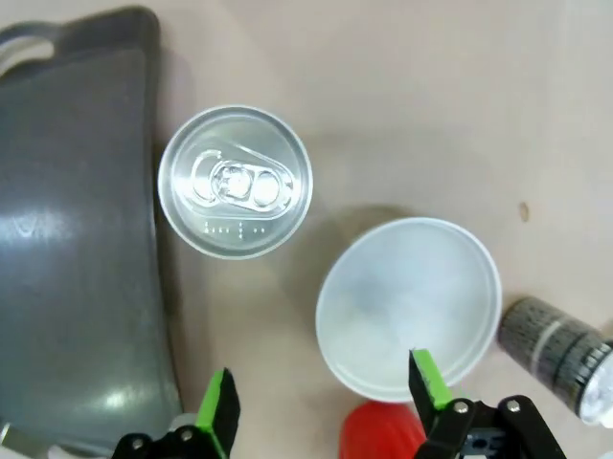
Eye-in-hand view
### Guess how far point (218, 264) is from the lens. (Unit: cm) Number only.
22.4

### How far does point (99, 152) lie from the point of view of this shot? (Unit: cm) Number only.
20.0

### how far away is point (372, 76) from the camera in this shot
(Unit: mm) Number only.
216

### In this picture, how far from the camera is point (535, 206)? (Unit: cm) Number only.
25.2

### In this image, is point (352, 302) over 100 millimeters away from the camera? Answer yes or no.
Yes.

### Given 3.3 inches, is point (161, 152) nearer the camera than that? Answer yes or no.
No.

